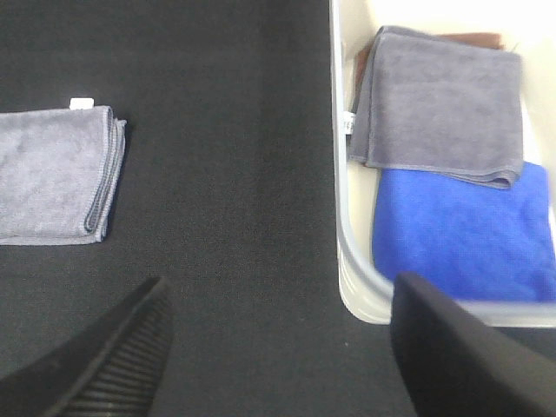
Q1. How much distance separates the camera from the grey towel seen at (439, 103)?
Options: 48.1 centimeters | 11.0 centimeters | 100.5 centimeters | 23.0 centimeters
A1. 48.1 centimeters

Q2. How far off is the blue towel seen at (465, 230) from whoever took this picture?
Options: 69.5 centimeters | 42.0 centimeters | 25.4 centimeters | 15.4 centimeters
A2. 42.0 centimeters

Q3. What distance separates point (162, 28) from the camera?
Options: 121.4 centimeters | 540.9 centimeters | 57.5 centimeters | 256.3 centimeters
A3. 57.5 centimeters

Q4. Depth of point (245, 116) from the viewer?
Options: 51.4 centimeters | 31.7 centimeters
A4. 51.4 centimeters

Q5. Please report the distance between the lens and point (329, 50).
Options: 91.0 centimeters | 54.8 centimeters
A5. 54.8 centimeters

